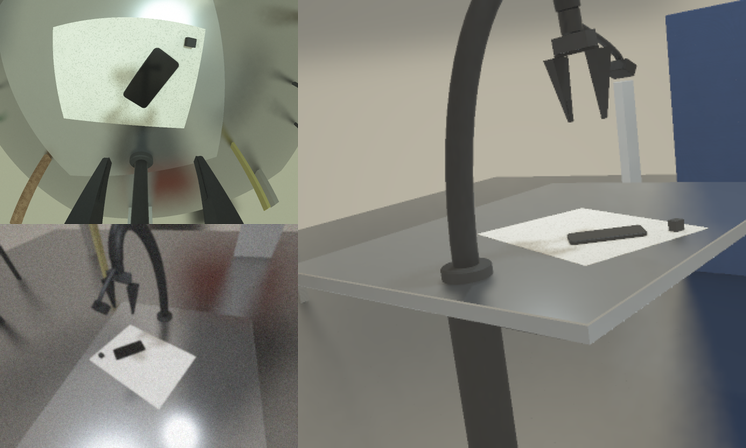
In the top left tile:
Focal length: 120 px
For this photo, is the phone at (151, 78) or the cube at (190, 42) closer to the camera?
The cube.
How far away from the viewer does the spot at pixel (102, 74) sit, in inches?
About 11.6 inches.
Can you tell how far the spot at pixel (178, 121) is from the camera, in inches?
About 14.5 inches.
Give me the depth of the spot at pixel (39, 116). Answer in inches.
About 14.0 inches.
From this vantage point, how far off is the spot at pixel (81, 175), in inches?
About 21.2 inches.
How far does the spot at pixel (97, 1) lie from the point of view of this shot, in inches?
About 7.8 inches.
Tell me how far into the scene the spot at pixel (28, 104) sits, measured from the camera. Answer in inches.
About 12.8 inches.
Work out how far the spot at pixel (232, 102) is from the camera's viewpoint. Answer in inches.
About 41.5 inches.
